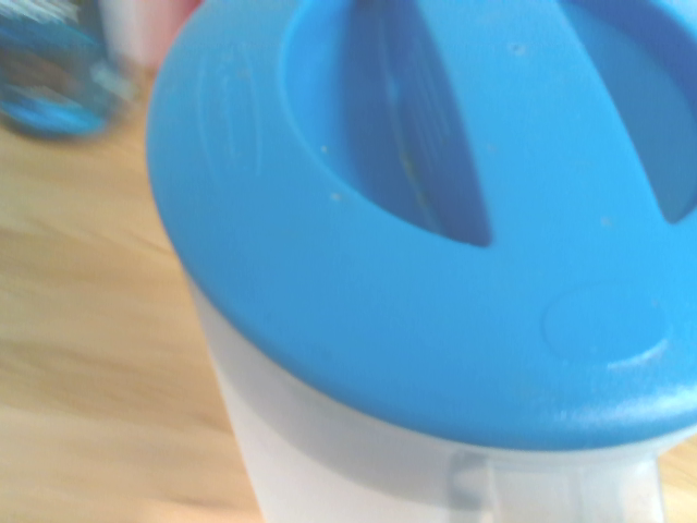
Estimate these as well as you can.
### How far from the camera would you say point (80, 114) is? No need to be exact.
60 cm

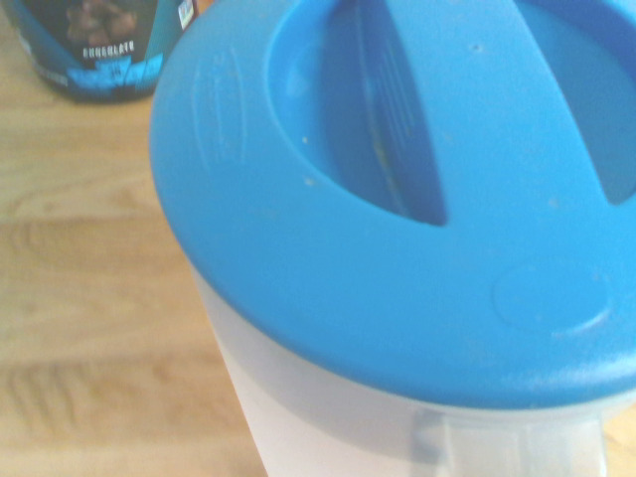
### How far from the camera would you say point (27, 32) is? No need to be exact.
38 cm

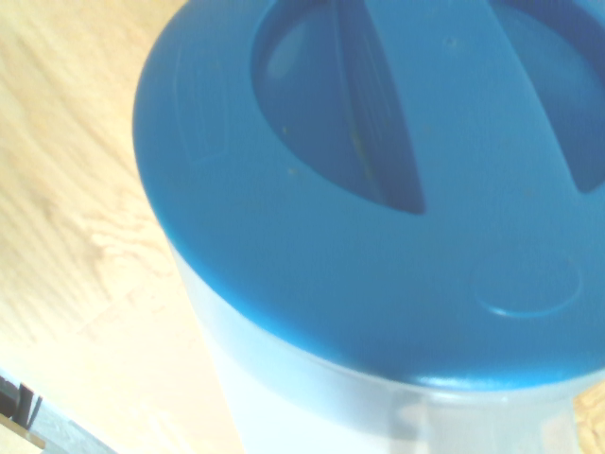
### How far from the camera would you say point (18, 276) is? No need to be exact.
36 cm

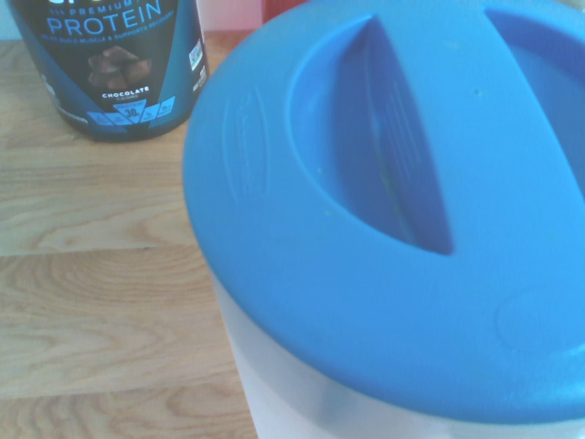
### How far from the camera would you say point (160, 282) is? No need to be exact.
37 cm

